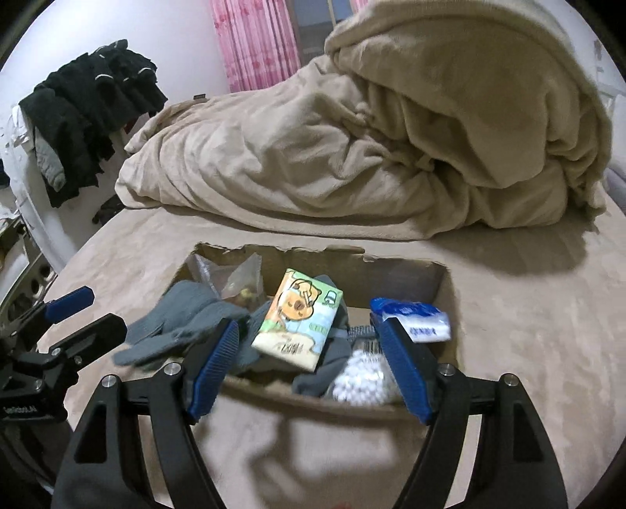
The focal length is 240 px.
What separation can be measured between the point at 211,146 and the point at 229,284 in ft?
0.961

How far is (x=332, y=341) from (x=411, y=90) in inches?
10.14

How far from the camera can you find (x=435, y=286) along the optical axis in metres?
0.197

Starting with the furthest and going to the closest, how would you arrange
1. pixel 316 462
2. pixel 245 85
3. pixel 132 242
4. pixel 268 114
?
pixel 245 85 > pixel 132 242 > pixel 268 114 > pixel 316 462

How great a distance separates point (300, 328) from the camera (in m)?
0.160

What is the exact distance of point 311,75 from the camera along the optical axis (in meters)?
0.418

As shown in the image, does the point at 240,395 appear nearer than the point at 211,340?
No

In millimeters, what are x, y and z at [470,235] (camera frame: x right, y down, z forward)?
(237, -31, 296)

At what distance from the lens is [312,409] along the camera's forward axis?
172mm

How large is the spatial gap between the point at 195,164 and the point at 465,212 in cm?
46.1

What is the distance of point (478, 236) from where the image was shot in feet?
0.960

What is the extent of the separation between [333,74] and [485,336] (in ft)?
1.361

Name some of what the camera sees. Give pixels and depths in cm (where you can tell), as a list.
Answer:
- clear plastic bag (234, 274)
- cardboard box (407, 269): 19.7 cm
- cartoon bear (299, 322): 16.1 cm

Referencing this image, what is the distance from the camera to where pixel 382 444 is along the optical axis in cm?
14.0

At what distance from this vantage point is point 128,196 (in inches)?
23.79

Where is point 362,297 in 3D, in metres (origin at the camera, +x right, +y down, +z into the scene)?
(0.052, 0.039, 0.230)

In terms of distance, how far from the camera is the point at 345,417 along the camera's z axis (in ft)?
0.536

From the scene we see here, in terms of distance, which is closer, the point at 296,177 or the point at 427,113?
the point at 427,113
